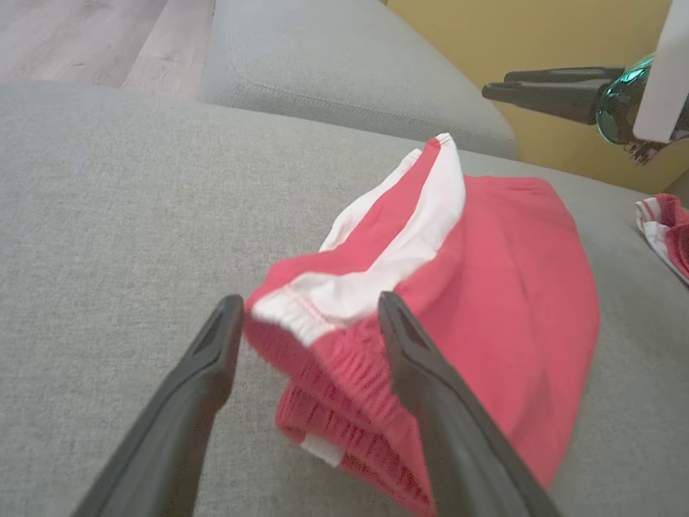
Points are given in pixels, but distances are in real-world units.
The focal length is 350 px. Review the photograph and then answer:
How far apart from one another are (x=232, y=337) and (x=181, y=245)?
0.419ft

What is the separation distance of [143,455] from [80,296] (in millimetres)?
135

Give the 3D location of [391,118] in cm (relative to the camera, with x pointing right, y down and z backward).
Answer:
(7.3, -22.1, -57.1)

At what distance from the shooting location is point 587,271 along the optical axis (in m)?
0.257

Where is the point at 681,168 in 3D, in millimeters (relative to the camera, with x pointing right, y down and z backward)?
(645, -173, -713)

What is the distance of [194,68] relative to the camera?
4.058 feet

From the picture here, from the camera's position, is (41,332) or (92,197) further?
(92,197)

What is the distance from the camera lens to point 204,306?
0.171 meters

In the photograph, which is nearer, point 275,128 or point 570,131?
point 275,128

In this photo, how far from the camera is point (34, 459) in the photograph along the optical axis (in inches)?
4.30

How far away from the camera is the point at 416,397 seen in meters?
0.077

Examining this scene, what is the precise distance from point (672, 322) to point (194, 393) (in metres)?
0.375

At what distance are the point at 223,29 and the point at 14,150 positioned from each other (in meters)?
0.568

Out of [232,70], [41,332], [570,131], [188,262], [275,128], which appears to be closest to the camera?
[41,332]

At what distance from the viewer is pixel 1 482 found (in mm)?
102

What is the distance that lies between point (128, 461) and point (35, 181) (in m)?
0.224

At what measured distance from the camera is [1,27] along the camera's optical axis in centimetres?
104.1

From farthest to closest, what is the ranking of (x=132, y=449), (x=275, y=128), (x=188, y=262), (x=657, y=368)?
1. (x=275, y=128)
2. (x=657, y=368)
3. (x=188, y=262)
4. (x=132, y=449)

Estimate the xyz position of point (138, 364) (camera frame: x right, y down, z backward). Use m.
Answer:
(-0.090, 0.046, -0.142)

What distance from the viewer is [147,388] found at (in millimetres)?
137

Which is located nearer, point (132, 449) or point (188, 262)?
point (132, 449)

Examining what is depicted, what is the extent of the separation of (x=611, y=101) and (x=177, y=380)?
28.9 cm

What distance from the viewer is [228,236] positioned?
20.8 cm
